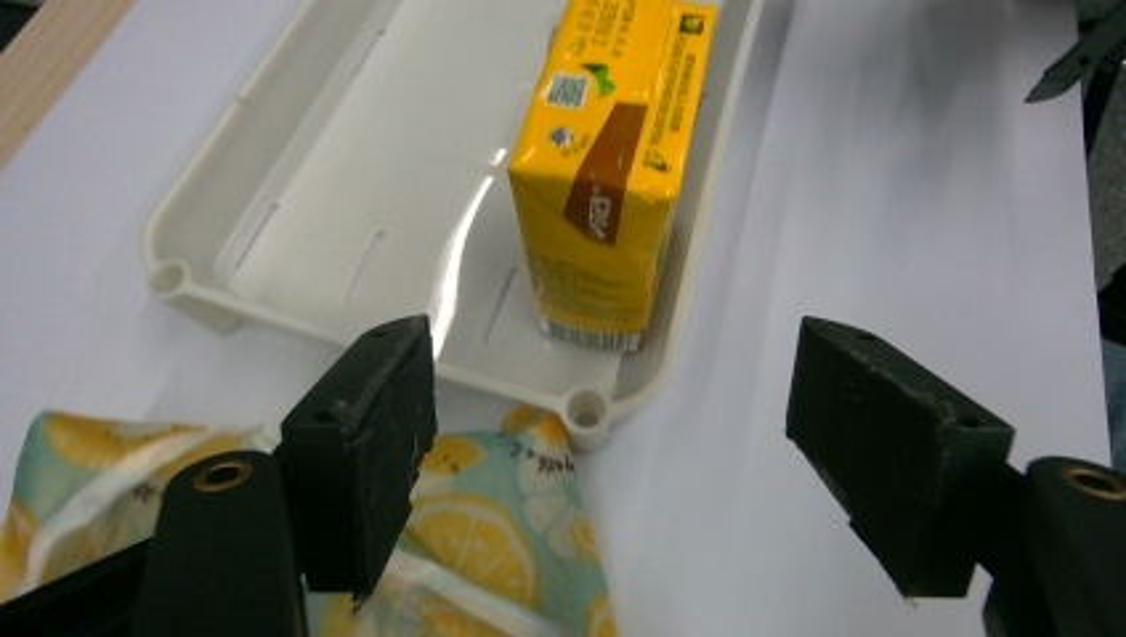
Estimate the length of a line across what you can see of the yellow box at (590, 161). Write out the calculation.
Real size ≈ 3.9 cm
Endpoints: (519, 145), (682, 182)
Apparent size = √((682 − 519)² + (182 − 145)²) = 167 px
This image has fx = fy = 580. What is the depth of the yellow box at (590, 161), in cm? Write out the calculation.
Depth = focal length × real size ÷ apparent size = 580 × 3.9 ÷ 167 = 13.5 cm
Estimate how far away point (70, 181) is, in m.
0.281
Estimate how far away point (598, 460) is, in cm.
21.2
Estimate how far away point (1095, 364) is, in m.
0.216
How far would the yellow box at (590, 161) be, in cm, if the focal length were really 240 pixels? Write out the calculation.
Depth = focal length × real size ÷ apparent size = 240 × 3.9 ÷ 167 = 5.6 cm
